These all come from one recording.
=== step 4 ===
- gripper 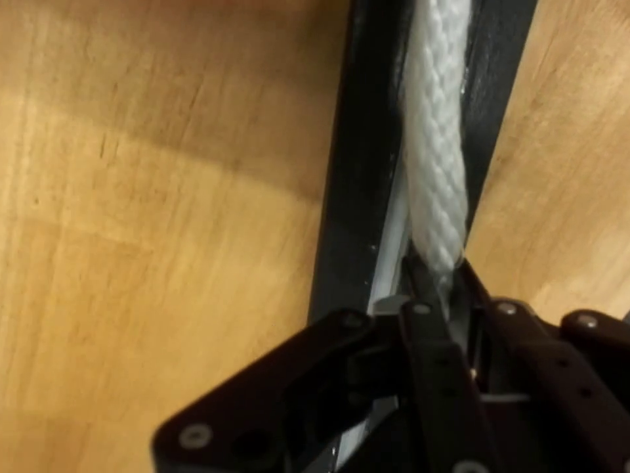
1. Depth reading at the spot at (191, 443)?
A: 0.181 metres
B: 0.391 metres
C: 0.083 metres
C
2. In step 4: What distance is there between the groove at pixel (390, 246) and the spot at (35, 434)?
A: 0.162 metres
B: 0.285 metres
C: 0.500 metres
B
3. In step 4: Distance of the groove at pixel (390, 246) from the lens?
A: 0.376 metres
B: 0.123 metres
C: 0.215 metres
C
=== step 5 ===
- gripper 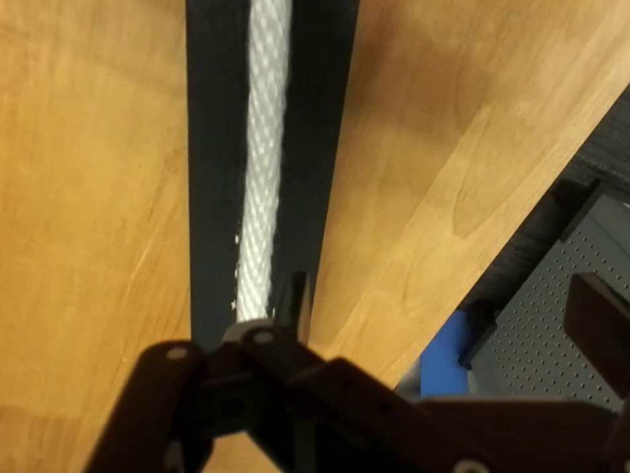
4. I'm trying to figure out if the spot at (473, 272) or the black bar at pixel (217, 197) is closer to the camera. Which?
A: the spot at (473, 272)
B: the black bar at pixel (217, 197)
B
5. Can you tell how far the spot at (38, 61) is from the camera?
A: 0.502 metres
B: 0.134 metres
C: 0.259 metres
C
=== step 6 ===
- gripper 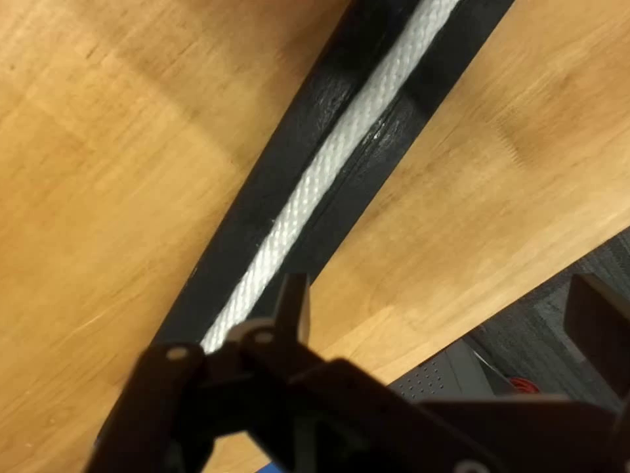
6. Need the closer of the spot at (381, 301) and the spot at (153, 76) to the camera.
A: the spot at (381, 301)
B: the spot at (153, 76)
B
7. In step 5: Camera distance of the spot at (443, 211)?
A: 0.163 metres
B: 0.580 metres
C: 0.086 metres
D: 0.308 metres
D
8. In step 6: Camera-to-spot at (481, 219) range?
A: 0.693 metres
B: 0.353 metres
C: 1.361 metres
B
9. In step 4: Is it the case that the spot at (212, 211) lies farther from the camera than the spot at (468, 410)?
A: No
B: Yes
B
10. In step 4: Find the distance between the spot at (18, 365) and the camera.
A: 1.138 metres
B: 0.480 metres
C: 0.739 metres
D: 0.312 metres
D
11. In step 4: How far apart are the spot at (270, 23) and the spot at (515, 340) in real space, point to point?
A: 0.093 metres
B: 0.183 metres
B
